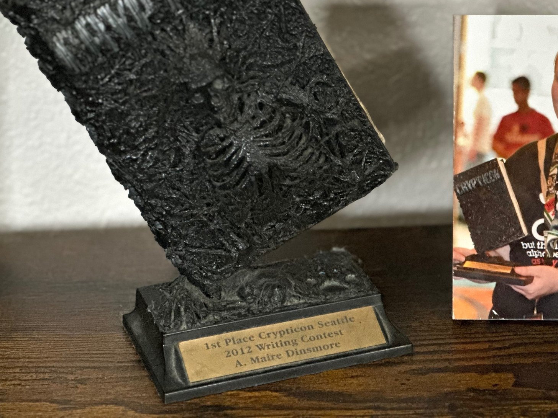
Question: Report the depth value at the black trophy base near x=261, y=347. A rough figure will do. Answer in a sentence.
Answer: The black trophy base near x=261, y=347 appears at a camera distance of 69 centimeters.

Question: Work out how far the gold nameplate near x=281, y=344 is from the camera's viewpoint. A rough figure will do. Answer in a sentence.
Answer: The distance between the lens and the gold nameplate near x=281, y=344 is 69 centimeters.

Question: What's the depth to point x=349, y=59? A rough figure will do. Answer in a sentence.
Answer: Relative to the camera, point x=349, y=59 sits at a depth of 88 centimeters.

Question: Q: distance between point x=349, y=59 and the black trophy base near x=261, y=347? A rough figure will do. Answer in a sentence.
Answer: Going straight from point x=349, y=59 to the black trophy base near x=261, y=347 covers 26 centimeters.

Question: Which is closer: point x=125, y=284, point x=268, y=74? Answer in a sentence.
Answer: Of the two, point x=125, y=284 and point x=268, y=74, the one nearest the camera is point x=268, y=74.

